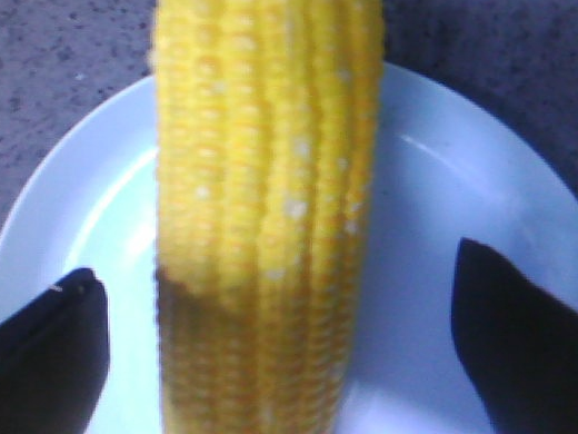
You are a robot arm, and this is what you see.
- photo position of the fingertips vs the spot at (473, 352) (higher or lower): higher
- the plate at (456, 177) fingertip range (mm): 65
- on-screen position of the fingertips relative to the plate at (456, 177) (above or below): below
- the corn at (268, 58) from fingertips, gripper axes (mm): left 4, then up 52, then forward 2
